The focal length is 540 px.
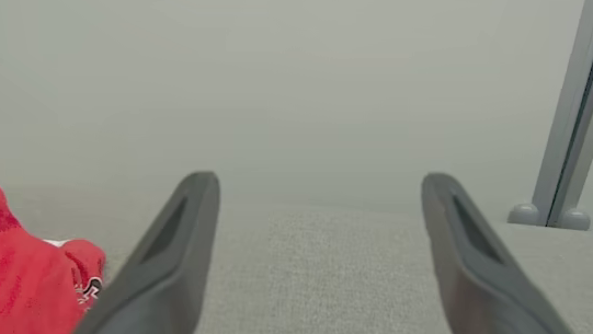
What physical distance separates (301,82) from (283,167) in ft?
0.427

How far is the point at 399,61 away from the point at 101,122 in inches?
16.93

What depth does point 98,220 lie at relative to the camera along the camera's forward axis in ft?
1.442

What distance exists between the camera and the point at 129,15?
27.99 inches

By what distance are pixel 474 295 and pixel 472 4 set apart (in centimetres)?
63.1

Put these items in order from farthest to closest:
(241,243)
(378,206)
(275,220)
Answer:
(378,206) → (275,220) → (241,243)

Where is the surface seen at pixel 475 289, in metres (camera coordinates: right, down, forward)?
(0.027, 0.018, 0.078)

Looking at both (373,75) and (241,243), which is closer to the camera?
(241,243)

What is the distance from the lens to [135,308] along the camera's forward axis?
0.246 feet

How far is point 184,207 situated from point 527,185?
2.387 ft

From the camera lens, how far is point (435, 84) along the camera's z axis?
0.690 meters

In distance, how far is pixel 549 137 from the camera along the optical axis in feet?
2.295

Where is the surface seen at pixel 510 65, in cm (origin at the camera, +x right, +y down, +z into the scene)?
(27.4, -13.1, 66.4)

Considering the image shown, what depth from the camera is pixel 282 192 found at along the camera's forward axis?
785mm

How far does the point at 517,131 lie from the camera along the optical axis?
0.701 m

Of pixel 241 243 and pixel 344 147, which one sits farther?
pixel 344 147

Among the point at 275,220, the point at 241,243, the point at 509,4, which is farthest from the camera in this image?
the point at 509,4

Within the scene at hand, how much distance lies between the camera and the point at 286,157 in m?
0.767

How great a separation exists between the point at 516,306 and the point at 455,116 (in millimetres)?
663

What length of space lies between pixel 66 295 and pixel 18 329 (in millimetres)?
29

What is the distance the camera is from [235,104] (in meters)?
0.744

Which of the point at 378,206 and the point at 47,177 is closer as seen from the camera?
the point at 378,206

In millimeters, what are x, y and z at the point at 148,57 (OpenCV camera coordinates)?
(-198, -148, 733)
